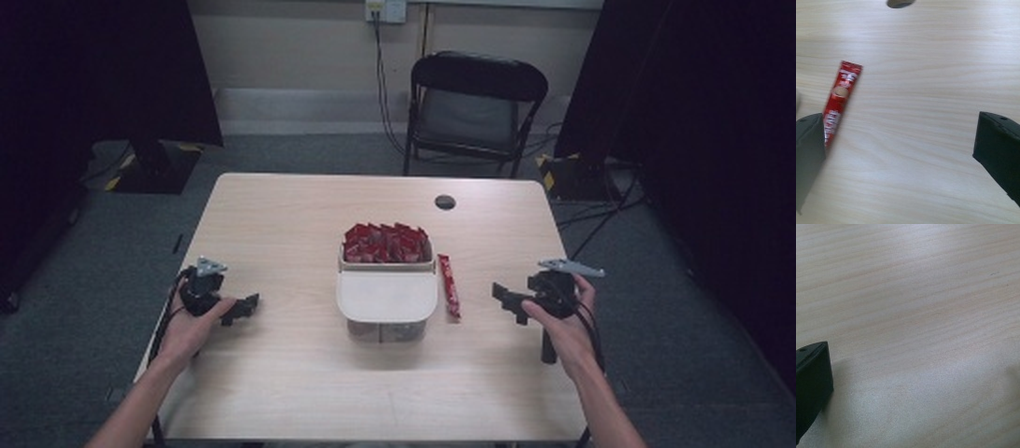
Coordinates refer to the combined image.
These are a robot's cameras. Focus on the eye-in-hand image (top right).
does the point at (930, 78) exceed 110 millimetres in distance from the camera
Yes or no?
yes
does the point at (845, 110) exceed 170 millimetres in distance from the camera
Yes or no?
yes
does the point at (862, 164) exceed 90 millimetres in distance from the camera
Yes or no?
yes
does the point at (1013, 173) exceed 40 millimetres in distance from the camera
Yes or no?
yes
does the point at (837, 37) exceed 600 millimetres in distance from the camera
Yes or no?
no
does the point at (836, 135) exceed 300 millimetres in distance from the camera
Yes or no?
no
